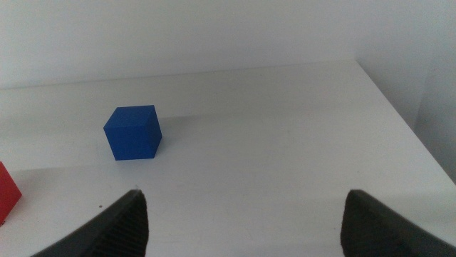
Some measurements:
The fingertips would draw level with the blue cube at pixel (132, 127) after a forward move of 26.5 cm.
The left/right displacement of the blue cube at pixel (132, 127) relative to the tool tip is 12.4 cm left.
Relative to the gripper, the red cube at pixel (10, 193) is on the left.
